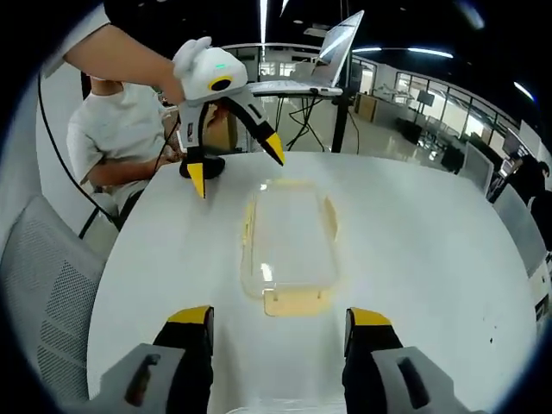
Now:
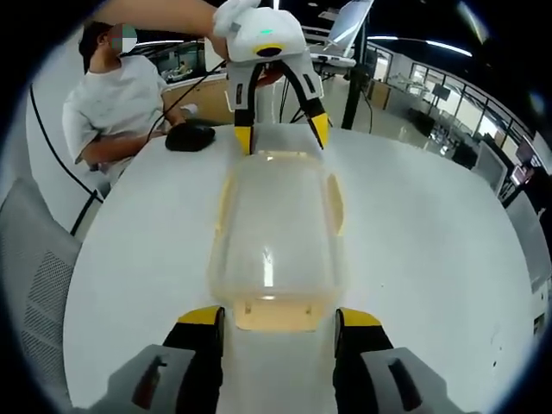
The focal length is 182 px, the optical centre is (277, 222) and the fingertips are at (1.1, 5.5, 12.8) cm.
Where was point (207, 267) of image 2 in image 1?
[237, 271]
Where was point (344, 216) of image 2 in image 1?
[338, 226]
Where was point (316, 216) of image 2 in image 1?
[316, 228]
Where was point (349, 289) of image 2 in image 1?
[347, 280]
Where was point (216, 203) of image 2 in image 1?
[237, 222]
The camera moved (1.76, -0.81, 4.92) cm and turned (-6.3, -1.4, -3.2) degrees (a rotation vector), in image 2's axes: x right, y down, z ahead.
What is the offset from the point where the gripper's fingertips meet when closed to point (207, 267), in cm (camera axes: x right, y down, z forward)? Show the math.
Match in image 1: (237, 271)
Lens distortion: too large to triangulate
Depth by eye ≈ 14.1 cm
Right of the camera ≈ -5.8 cm
Down from the camera ≈ 3.8 cm
From the fingertips = (right, down, depth) − fingertips = (-5.8, 3.8, 14.1) − (1.1, 5.5, 12.8) = (-6.9, -1.7, 1.3) cm
Is that point where the fingertips would close? no
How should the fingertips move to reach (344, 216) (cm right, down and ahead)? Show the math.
Match in image 1: (338, 226)
Lens distortion: small
Corrected for the turn = (338, 226) rotated by (6.3, 1.4, 3.2) degrees = (343, 209)
Shift in y = 209 − 216 = -7 px, too small to triangulate
Depth by eye ≈ 17.9 cm
Right of the camera ≈ 7.0 cm
Down from the camera ≈ -0.5 cm
From the fingertips = (right, down, depth) − fingertips = (7.0, -0.5, 17.9) − (1.1, 5.5, 12.8) = (5.9, -6.0, 5.1) cm
Is that point where the fingertips would close? no
